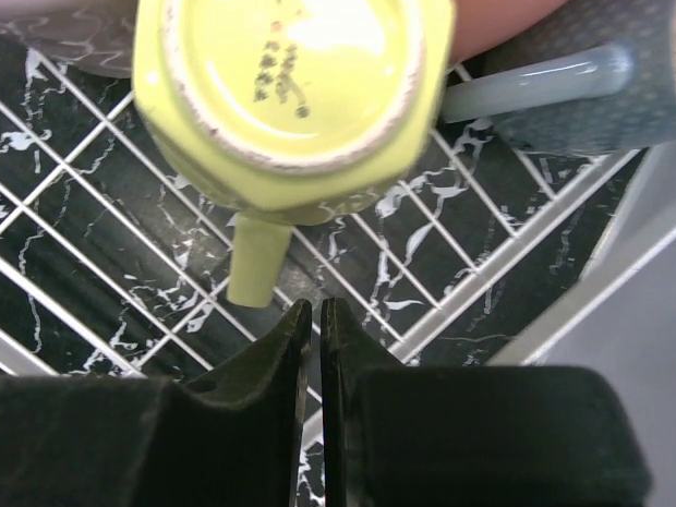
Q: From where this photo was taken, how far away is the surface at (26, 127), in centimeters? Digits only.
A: 21.4
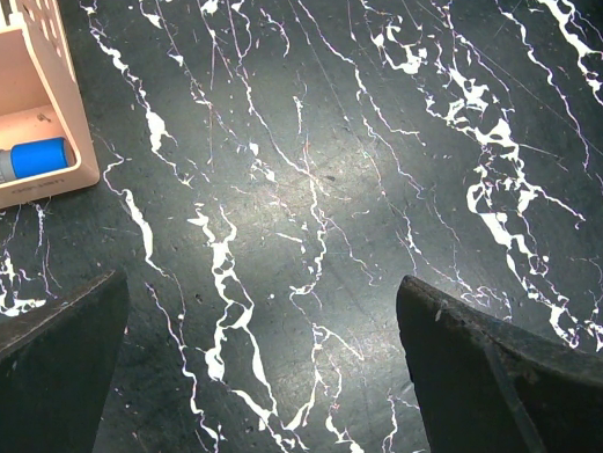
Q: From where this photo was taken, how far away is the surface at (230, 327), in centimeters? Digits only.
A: 29.6
